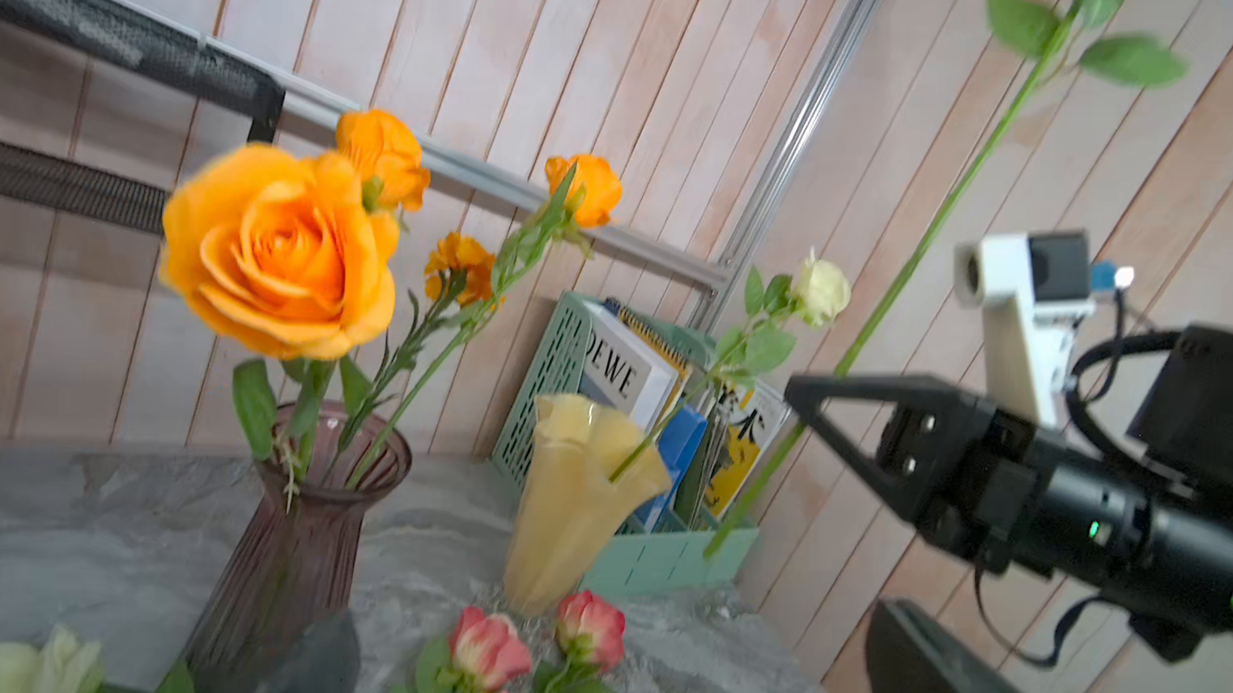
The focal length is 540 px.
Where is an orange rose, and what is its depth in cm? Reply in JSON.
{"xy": [277, 248], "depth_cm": 19.4}
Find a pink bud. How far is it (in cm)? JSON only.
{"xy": [492, 656], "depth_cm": 46.4}
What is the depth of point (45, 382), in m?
0.52
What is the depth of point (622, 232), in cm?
79.8
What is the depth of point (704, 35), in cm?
77.6
